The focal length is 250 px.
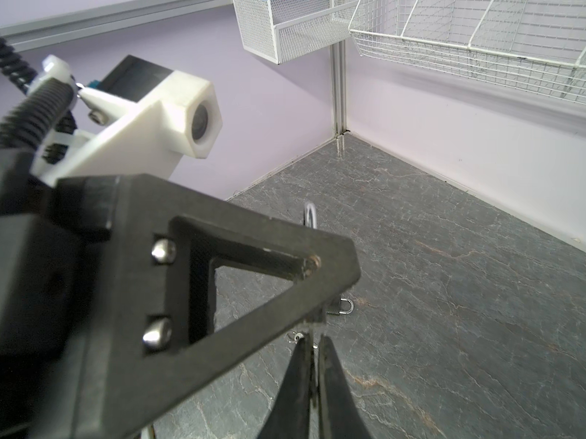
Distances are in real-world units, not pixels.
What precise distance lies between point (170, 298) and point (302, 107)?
736mm

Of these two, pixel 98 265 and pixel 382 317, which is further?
pixel 382 317

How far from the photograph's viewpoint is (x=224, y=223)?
0.084 metres

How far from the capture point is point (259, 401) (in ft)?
1.191

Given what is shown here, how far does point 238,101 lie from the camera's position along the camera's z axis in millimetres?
611

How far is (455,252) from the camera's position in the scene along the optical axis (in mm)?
451

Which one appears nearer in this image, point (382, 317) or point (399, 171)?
point (382, 317)

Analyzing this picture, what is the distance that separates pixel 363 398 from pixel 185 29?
0.671 metres

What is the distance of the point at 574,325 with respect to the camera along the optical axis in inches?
13.35

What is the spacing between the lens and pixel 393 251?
0.478 metres

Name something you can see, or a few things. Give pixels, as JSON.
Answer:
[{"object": "key", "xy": [299, 337]}]

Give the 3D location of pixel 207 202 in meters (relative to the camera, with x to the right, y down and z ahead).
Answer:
(-0.028, -0.006, 0.085)

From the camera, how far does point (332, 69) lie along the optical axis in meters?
0.723

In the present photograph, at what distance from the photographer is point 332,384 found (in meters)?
0.068

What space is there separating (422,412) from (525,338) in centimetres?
19.1

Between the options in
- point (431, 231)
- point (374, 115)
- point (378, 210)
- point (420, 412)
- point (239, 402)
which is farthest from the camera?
point (374, 115)

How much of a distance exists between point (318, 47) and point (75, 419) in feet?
1.899

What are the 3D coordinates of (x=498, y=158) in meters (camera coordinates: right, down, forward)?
(0.436, -0.122, 0.484)
